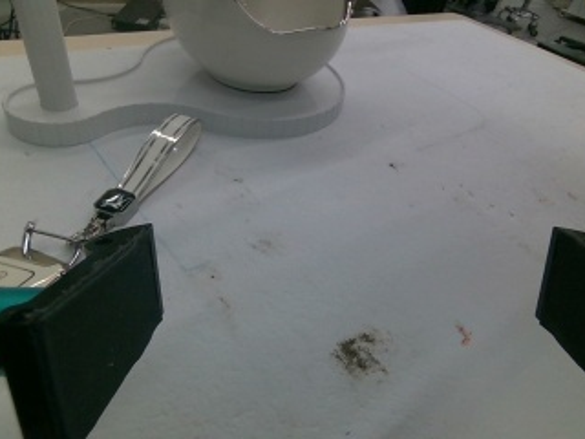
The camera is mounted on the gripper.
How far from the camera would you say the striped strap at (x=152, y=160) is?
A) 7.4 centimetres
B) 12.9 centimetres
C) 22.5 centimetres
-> C
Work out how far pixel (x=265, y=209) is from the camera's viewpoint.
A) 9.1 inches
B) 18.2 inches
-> A
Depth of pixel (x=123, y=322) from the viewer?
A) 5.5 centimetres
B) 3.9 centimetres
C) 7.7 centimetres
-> C
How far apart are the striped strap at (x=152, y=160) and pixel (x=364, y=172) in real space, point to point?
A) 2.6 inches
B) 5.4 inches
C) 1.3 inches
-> B
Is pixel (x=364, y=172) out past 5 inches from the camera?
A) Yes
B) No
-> A
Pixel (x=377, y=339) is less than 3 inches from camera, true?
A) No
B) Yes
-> A
